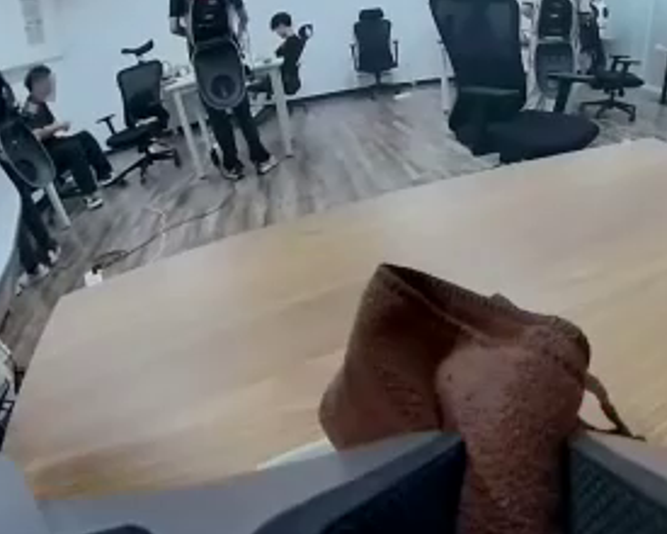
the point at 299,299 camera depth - 285 mm
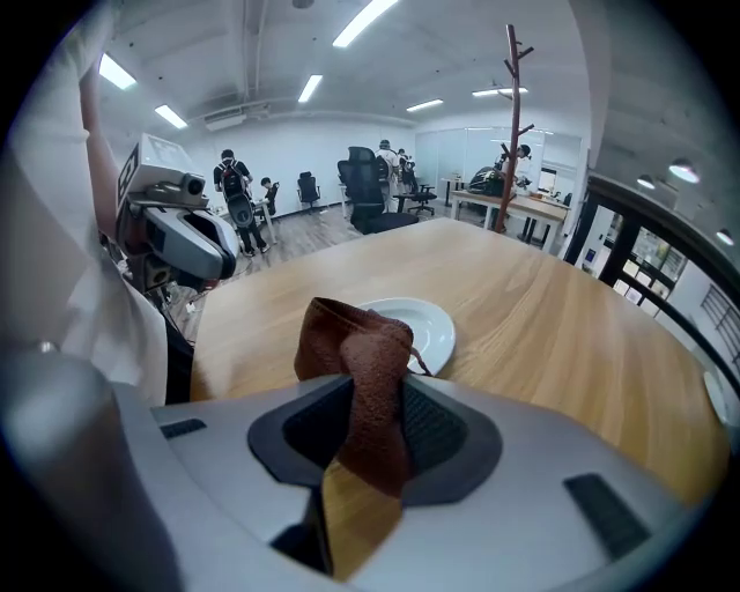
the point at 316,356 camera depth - 126 mm
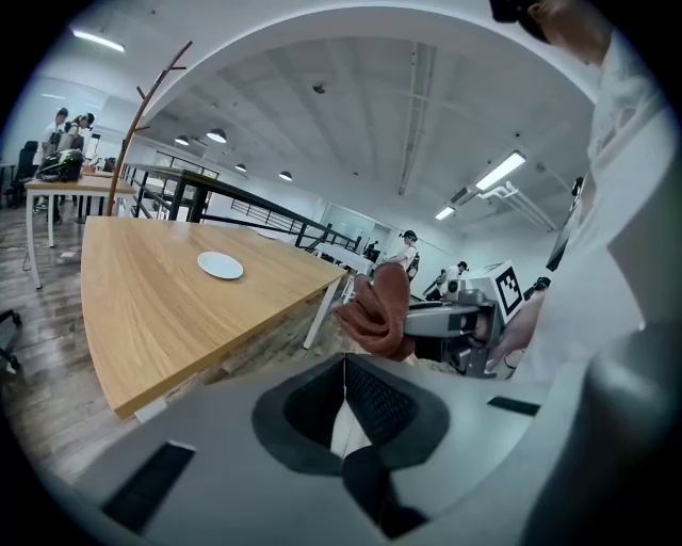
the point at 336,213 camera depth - 5994 mm
